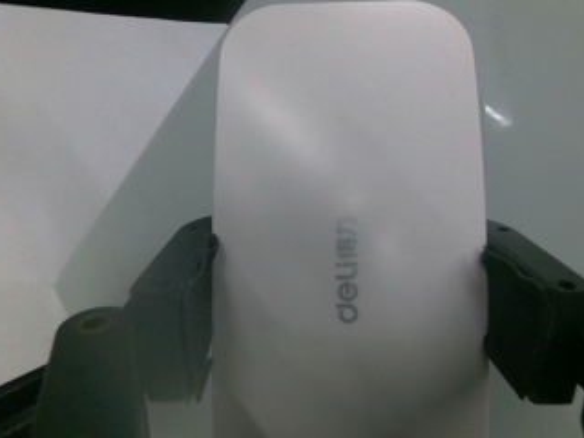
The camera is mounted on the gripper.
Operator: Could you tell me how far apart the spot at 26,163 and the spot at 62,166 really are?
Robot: 2.1 centimeters
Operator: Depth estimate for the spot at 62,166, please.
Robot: 27.4 centimeters
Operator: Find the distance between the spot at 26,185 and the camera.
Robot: 25.3 centimeters
